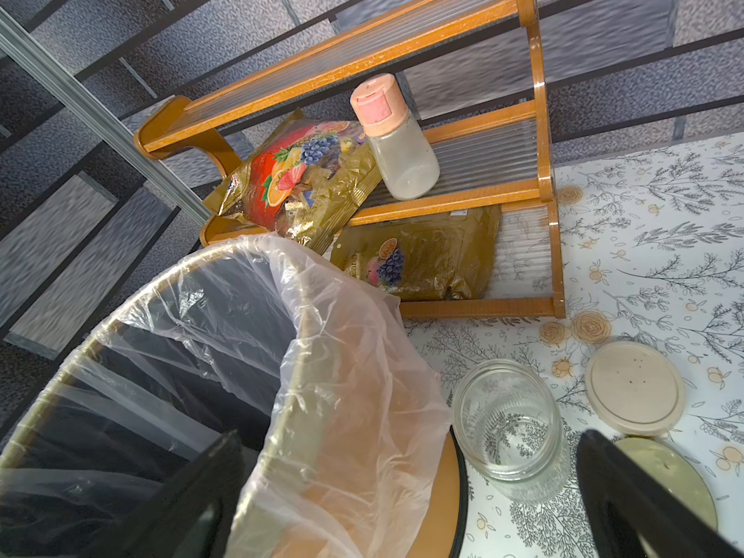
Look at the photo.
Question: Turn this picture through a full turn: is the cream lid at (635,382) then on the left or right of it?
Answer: right

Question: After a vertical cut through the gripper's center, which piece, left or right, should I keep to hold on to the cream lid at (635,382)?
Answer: right

